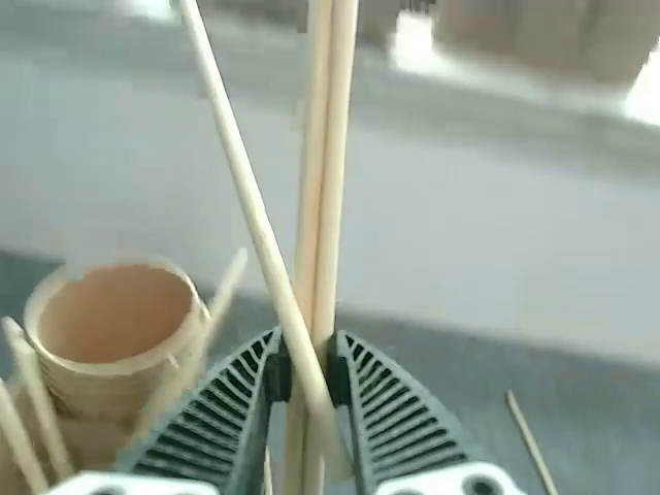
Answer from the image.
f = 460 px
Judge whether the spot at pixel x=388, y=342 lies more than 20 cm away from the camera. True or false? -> true
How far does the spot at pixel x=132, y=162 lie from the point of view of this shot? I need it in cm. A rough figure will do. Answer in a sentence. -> The estimated depth of the spot at pixel x=132, y=162 from the camera is 44 cm.
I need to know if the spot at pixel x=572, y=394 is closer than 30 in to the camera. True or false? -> true
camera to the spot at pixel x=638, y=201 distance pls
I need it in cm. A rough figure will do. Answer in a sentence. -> The camera is separated from the spot at pixel x=638, y=201 by 45 cm.
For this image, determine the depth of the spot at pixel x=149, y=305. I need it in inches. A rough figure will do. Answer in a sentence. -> The distance between the lens and the spot at pixel x=149, y=305 is 11 in.
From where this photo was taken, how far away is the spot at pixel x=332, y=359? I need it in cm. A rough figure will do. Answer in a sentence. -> The distance from the camera to the spot at pixel x=332, y=359 is 12 cm.
